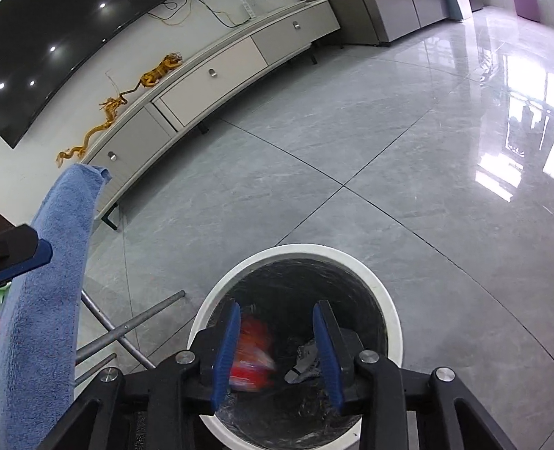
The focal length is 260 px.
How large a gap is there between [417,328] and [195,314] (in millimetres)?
559

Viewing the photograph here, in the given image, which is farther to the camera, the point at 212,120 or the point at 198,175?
the point at 212,120

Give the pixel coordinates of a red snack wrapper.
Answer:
[253, 354]

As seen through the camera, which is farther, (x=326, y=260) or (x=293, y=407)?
(x=293, y=407)

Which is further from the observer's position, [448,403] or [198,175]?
[198,175]

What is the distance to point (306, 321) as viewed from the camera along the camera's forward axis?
419 mm

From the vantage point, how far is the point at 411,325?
0.42 metres

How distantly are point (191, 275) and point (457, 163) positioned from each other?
842 millimetres

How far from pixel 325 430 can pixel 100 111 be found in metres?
1.63

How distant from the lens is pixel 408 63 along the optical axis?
0.97 m

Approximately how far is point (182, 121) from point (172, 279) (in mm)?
818

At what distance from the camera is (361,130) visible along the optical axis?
2.650ft

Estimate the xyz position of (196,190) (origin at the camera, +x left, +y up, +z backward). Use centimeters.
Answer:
(33.5, 14.8, -104.0)

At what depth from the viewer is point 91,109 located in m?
1.07

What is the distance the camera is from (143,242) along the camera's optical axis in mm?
1018

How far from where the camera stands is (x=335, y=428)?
0.18 m

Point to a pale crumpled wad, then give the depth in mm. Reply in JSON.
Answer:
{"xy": [306, 365], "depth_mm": 376}

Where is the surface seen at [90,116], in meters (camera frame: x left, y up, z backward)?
(1.041, 0.632, -1.091)

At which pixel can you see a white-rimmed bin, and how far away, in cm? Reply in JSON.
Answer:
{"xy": [302, 251], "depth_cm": 30.5}

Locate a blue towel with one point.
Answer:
(48,308)

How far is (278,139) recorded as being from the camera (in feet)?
3.25
